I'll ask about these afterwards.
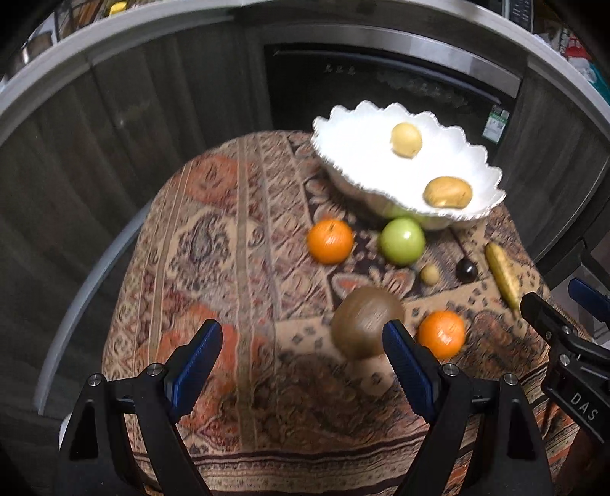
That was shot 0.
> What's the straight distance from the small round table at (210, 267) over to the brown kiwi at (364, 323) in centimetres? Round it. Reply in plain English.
18 cm or so.
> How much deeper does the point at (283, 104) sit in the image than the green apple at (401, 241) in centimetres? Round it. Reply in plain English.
32 cm.
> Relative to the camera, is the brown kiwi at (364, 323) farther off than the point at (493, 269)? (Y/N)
N
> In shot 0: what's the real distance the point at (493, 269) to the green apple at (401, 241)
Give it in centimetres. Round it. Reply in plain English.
Roughly 14 cm.
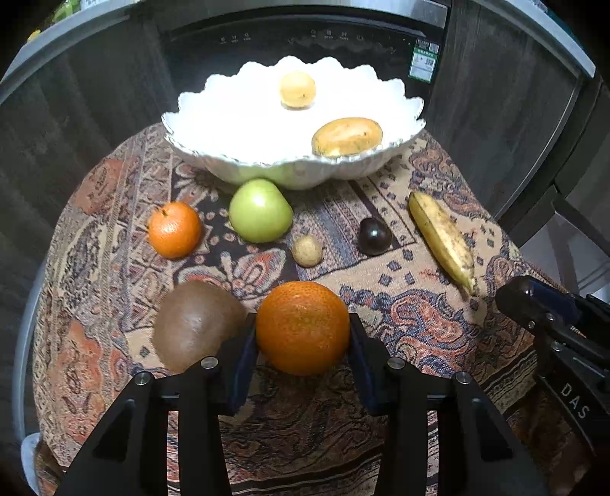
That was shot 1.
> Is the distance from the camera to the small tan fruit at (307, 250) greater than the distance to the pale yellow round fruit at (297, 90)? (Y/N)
N
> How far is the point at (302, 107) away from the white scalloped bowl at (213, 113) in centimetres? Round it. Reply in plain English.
About 12 cm apart.
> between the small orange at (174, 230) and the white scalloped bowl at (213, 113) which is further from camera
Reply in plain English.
The white scalloped bowl is further.
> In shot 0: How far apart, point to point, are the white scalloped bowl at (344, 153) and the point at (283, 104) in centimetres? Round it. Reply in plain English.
Around 36 cm.
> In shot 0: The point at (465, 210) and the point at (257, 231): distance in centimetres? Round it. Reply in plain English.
roughly 28 cm
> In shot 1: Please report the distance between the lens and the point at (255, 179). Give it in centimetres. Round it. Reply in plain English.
I'd estimate 16 cm.
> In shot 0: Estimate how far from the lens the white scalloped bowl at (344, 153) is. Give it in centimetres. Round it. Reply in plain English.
Estimated at 32 cm.
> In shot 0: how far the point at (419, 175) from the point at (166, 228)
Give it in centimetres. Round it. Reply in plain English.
Roughly 39 cm in a straight line.
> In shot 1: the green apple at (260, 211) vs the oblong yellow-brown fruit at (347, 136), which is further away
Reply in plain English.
The oblong yellow-brown fruit lies farther out.
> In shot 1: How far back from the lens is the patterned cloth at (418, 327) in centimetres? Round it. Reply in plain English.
It's 15 cm away.
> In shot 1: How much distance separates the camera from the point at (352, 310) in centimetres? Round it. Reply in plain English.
I'd say 16 cm.
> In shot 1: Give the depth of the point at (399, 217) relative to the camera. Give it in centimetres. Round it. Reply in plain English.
20 cm.
